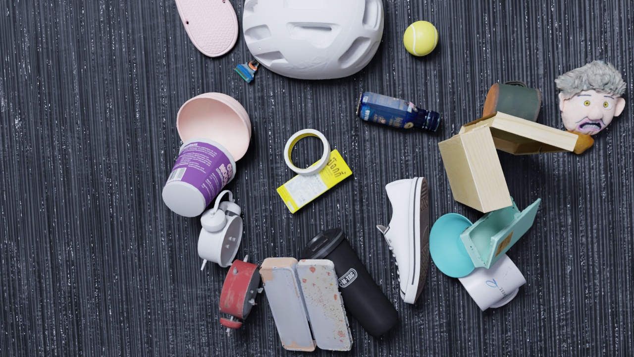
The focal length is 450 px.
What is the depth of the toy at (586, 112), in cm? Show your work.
Opposite edges: (563, 73), (590, 147)
Physical span across the line of sight ≈ 14.6 cm
Apparent span = √((590 − 563)² + (147 − 73)²) = 79 px
Distance from the camera = focal length × physical span / apparent span = 450 × 14.6 / 79 = 83.2 cm
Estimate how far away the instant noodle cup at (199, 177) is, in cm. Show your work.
Opposite edges: (216, 142), (184, 216)
Physical span across the line of sight ≈ 15.8 cm
Apparent span = √((216 − 184)² + (216 − 142)²) = 81 px
Distance from the camera = focal length × physical span / apparent span = 450 × 15.8 / 81 = 87.8 cm
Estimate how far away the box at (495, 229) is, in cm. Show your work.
Opposite edges: (473, 265), (540, 198)
Physical span across the line of sight ≈ 16.8 cm
Apparent span = √((540 − 473)² + (265 − 198)²) = 95 px
Distance from the camera = focal length × physical span / apparent span = 450 × 16.8 / 95 = 79.6 cm
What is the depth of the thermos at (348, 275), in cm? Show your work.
Opposite edges: (315, 235), (394, 326)
Physical span across the line of sight ≈ 23.6 cm
Apparent span = √((394 − 315)² + (326 − 235)²) = 121 px
Distance from the camera = focal length × physical span / apparent span = 450 × 23.6 / 121 = 87.8 cm
